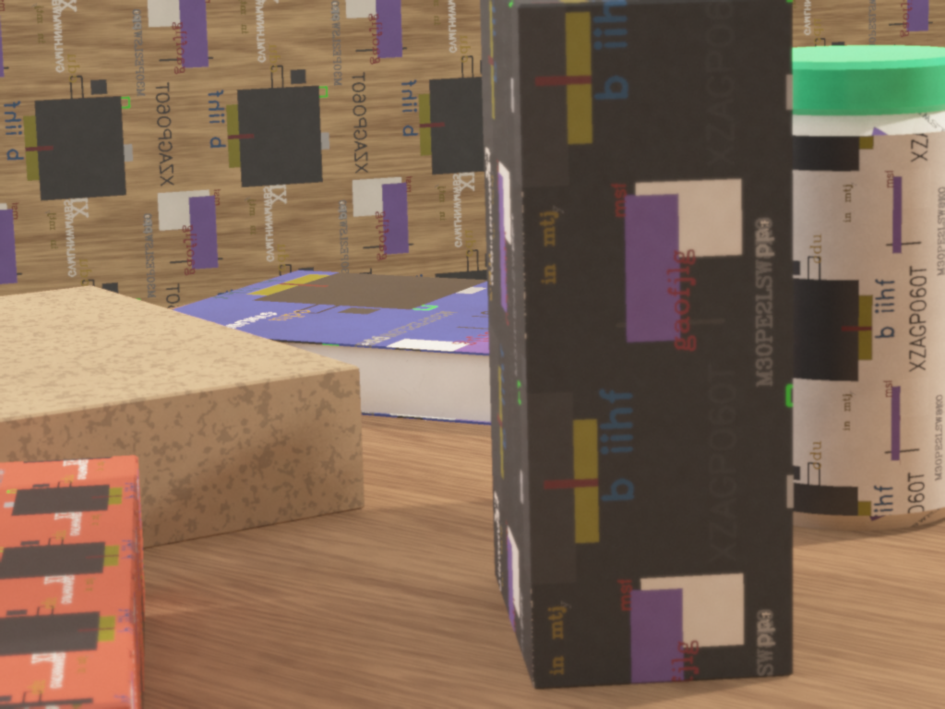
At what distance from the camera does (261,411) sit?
70.0 cm

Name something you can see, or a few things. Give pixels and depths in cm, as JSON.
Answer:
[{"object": "jar", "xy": [868, 286], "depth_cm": 66.6}]

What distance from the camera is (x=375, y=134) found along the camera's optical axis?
4023 millimetres

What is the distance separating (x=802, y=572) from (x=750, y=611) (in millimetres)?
91

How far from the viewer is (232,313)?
3.016ft

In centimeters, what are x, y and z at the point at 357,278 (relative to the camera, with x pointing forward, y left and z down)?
(99.4, 4.8, -3.2)

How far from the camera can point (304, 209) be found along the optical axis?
4.00 m

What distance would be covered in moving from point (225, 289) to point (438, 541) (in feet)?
10.92

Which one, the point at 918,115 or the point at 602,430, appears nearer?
the point at 602,430

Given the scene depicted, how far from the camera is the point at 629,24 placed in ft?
1.74

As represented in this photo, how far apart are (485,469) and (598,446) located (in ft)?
0.74

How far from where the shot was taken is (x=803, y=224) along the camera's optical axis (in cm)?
66.8

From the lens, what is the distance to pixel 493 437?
63.6 centimetres

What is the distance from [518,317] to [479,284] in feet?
1.36

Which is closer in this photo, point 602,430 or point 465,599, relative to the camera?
point 602,430

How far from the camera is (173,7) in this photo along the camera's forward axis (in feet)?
12.71

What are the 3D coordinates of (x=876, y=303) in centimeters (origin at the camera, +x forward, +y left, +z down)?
(66.7, -11.3, -1.4)

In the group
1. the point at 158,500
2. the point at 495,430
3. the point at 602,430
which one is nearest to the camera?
the point at 602,430
